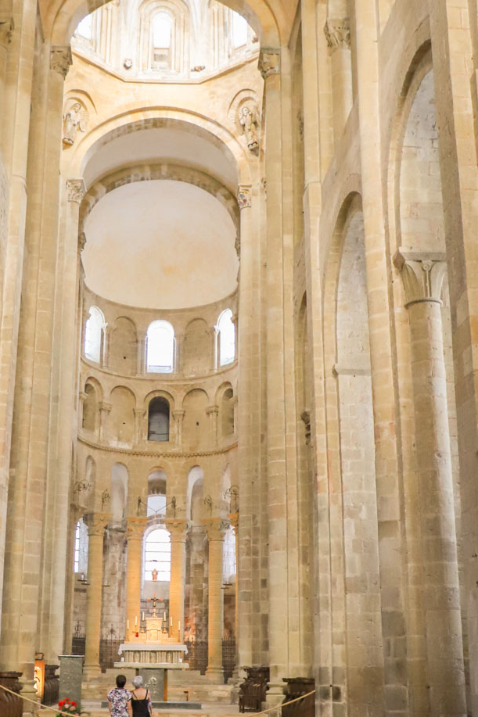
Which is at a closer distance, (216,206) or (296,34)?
(296,34)

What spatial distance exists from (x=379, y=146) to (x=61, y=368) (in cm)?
1561

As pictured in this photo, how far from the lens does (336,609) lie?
1735cm

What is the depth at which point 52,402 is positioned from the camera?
2711 centimetres

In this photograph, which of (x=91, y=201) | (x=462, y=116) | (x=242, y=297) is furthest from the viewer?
(x=91, y=201)

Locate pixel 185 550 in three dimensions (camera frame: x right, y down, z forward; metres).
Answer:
(-2.20, 7.78, 39.59)

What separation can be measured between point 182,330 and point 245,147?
12592 millimetres

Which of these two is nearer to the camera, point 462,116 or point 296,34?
point 462,116

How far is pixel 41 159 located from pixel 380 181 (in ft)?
34.6

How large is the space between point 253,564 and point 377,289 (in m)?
14.3

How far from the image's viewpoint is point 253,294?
29.9 meters

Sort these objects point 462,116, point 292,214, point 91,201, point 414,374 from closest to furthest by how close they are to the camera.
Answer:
1. point 462,116
2. point 414,374
3. point 292,214
4. point 91,201

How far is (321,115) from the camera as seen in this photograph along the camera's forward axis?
773 inches

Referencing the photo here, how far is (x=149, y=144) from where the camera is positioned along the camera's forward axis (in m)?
36.1

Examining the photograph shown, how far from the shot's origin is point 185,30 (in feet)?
115

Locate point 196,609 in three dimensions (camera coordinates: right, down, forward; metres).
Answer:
(-1.69, 9.95, 38.81)

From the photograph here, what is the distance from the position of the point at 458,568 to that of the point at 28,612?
1024 centimetres

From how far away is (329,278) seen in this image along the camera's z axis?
744 inches

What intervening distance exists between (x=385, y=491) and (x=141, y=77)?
23.4 meters

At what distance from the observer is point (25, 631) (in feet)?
64.4

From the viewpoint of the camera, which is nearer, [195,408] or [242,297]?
[242,297]

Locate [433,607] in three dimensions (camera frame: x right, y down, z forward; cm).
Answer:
(246, 318, 1272)

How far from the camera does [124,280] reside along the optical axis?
4310cm
